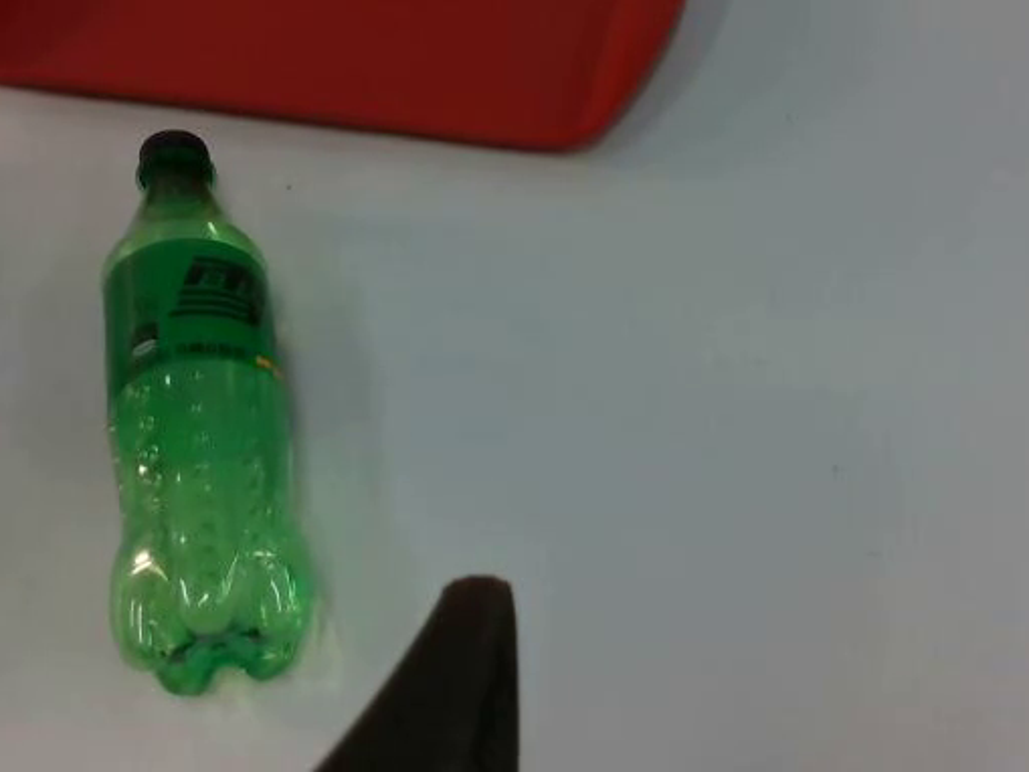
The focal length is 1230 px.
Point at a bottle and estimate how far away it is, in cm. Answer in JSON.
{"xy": [211, 585], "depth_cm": 38.6}
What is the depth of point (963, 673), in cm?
41.1
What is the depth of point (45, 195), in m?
0.56
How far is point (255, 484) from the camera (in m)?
0.41
